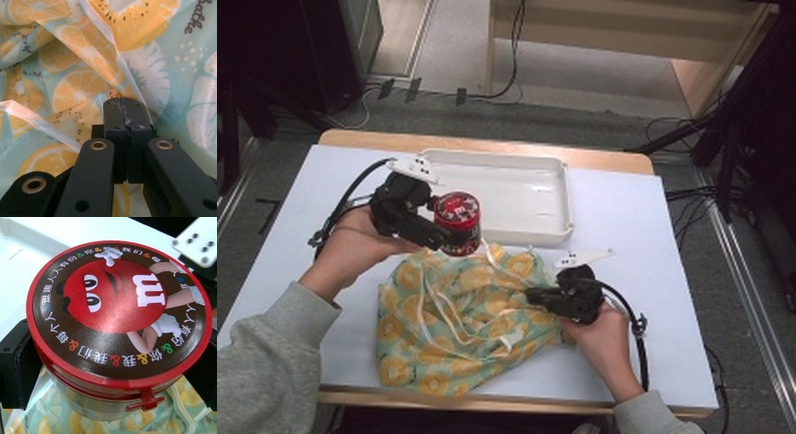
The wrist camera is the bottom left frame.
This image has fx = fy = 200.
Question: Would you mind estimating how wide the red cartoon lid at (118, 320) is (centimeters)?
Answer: 6.6 centimeters, roughly.

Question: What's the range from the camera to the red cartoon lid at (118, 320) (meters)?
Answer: 0.068 meters.

